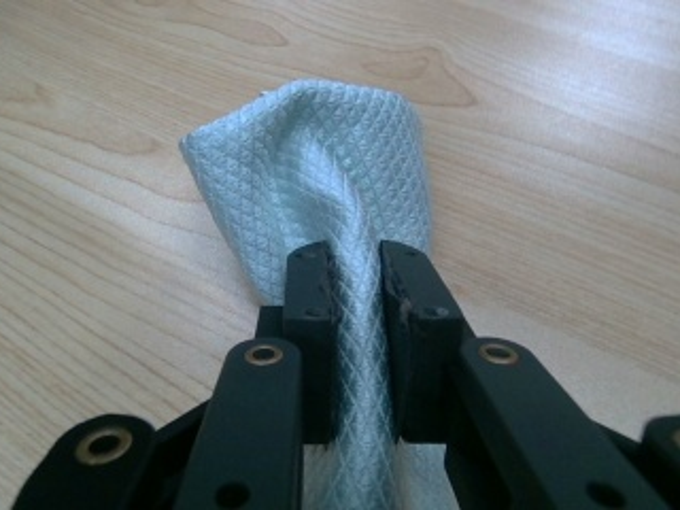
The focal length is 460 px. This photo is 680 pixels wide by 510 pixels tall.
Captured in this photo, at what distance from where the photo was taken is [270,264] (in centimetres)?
9.8

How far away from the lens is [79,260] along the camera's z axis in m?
0.123

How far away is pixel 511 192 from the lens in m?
0.131

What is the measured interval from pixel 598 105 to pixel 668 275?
0.186 ft

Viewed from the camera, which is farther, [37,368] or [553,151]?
[553,151]

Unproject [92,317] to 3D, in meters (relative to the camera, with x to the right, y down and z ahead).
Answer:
(-0.064, 0.016, 0.116)

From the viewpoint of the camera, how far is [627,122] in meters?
0.141

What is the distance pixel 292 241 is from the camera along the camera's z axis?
99 mm

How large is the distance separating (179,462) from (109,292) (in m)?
0.071

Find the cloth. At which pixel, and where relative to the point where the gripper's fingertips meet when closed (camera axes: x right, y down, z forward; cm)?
(324,160), offset (-0.6, -2.6, -1.6)

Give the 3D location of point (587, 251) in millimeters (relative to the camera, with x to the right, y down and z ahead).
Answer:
(63, -1, 122)

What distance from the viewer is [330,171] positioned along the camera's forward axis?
96 millimetres

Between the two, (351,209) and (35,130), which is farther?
(35,130)

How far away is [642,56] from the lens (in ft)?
0.501

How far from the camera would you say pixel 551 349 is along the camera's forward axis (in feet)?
0.364

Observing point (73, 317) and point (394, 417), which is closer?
point (394, 417)

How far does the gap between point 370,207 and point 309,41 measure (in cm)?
8.8

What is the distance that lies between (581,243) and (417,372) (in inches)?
2.87
